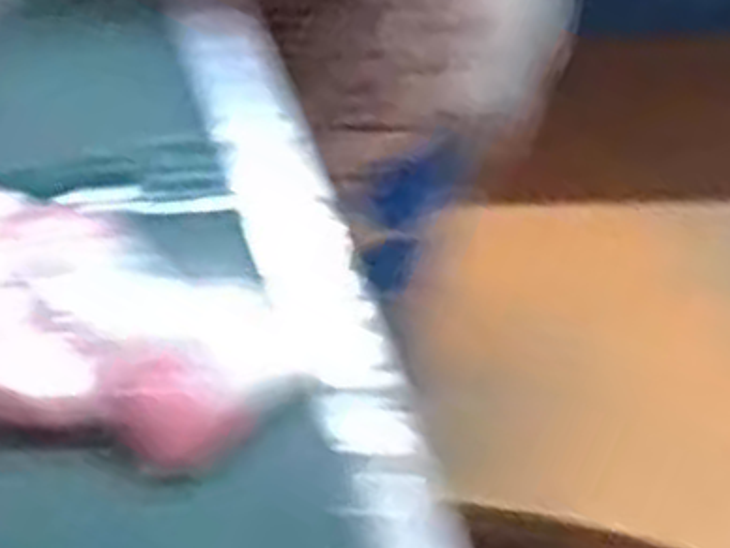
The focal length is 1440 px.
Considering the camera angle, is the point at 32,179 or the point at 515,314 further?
the point at 515,314

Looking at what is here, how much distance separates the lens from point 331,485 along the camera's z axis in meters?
0.63

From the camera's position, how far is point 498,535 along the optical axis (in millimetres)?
1398

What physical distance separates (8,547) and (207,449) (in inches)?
3.82

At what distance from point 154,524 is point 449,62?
686mm

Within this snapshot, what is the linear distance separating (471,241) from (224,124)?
3.866 feet

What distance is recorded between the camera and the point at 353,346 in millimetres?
710

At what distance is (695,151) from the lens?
92.38 inches

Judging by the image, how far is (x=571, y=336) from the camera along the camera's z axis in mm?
2000

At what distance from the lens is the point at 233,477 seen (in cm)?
62.5

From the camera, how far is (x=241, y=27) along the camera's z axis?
0.85m

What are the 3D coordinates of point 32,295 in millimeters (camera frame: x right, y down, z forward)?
(-150, 10, 641)

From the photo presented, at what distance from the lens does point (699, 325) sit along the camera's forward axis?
2025mm

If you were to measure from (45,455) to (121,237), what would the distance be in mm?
135

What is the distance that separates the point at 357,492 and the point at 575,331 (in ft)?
4.59

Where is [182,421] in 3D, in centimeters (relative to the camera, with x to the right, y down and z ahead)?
(-8.0, 6.4, 63.2)

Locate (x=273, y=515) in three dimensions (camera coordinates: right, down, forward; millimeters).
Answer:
(-40, 101, 618)

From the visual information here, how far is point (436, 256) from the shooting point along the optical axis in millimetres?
1925

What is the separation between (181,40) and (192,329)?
0.755 ft
